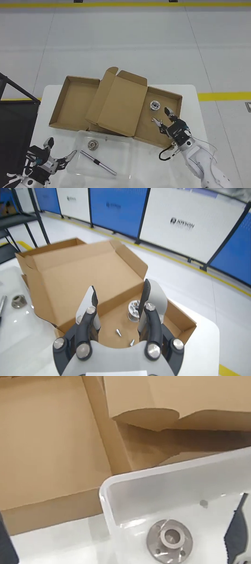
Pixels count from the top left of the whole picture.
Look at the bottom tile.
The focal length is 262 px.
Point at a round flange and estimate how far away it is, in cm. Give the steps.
Location: (171, 540)
Edges: (145, 542), (192, 542)
Size in the image = 192 - 145 = 47 px
Actual size ≈ 5.6 cm
Distance from the camera = focal length * actual size / size in the image = 262 * 5.6 / 47 = 31.2 cm
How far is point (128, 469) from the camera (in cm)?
31.2
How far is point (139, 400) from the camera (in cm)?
30.2
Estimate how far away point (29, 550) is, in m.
0.329
